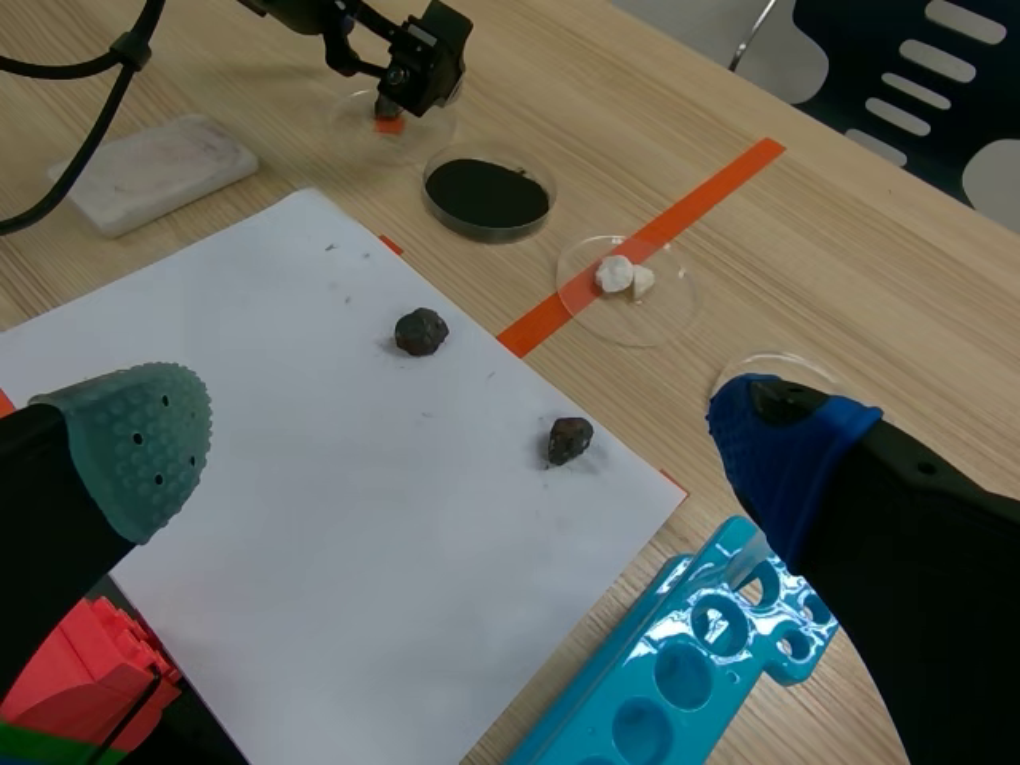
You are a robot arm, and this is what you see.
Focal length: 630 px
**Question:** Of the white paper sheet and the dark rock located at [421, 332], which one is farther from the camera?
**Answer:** the dark rock

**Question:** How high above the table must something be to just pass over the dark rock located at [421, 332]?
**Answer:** 19 millimetres

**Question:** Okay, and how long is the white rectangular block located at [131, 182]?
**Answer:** 99 millimetres

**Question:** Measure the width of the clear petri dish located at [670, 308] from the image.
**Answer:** 92 millimetres

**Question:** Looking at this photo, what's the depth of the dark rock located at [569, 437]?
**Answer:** 305 millimetres

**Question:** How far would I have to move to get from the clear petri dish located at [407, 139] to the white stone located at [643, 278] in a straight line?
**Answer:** 201 millimetres

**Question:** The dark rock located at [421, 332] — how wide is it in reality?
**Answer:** 25 millimetres

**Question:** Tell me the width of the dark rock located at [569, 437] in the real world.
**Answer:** 20 millimetres

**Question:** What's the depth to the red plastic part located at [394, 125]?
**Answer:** 452 millimetres

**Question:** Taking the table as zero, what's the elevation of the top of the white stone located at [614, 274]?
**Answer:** 16 millimetres

